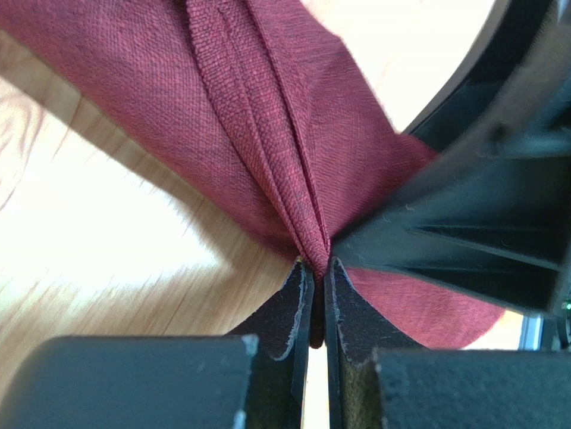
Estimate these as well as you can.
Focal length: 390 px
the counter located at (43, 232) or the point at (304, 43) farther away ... The point at (304, 43)
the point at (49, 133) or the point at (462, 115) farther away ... The point at (462, 115)
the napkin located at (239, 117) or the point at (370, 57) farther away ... The point at (370, 57)
